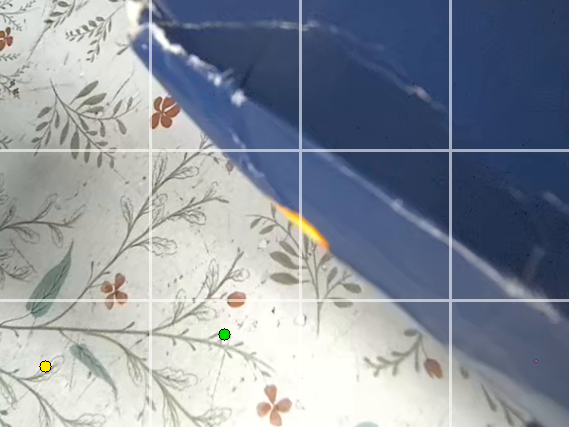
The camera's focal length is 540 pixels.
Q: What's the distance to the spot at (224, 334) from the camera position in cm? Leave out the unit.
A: 21.5
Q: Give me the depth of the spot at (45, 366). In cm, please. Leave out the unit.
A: 23.8
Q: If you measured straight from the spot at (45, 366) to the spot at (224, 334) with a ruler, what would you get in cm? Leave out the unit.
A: 8.6
